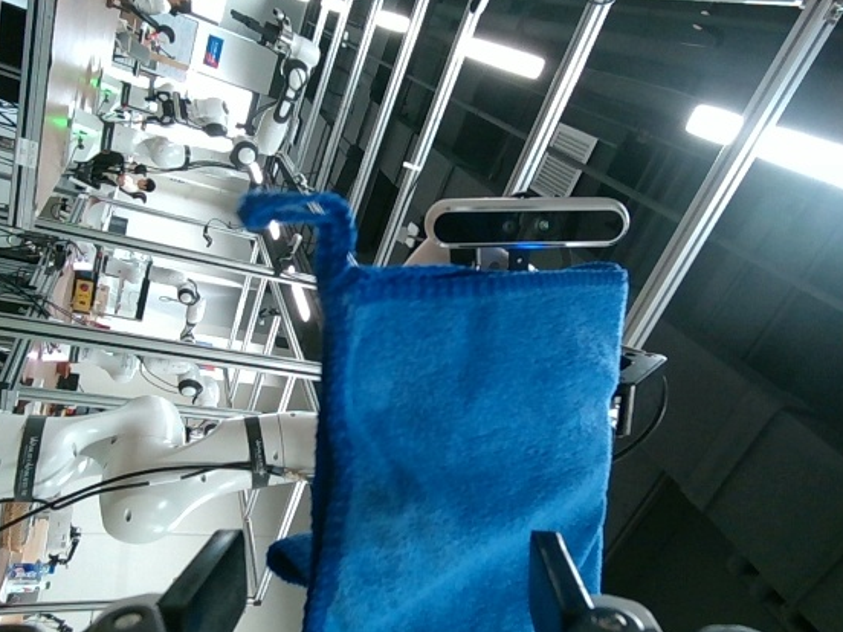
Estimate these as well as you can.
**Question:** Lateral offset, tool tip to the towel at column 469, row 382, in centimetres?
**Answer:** With respect to the gripper tips, the lateral displacement of the towel at column 469, row 382 is 2.3 centimetres to the right.

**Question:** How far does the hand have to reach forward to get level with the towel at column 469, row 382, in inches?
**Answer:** The forward distance from the fingertips along the gripper's axis to the towel at column 469, row 382 is 0.6 inches.

